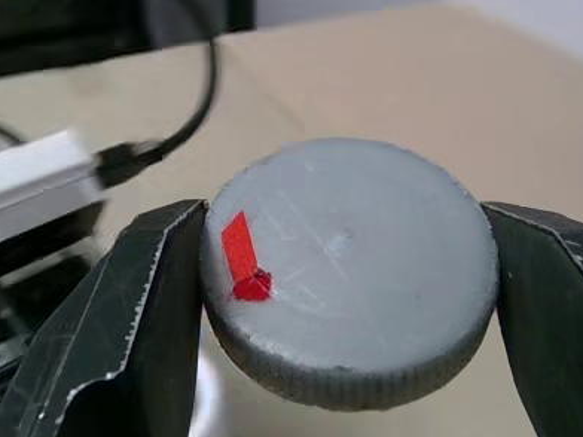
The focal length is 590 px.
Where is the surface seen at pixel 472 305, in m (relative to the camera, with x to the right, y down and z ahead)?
(0.026, 0.012, 0.085)

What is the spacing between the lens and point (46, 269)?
22.5cm

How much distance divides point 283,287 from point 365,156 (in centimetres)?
3.0

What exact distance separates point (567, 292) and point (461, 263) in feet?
0.058

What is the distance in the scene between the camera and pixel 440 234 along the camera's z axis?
0.305 ft

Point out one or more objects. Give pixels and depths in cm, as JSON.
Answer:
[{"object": "lid", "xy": [350, 269], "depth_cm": 8.8}]

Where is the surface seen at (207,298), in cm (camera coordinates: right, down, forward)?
(-1.3, 1.2, 9.0)

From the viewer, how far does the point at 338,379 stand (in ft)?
0.261

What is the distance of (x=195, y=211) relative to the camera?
96 mm

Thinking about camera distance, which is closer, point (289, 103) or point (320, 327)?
point (320, 327)

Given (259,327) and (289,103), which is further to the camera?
(289,103)

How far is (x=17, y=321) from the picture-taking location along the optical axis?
8.69 inches

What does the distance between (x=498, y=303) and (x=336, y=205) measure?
3.0 centimetres

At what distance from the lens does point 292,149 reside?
0.345 feet

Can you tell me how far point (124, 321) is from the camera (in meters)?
0.066

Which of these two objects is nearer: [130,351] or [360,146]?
[130,351]

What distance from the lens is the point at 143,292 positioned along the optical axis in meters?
0.070
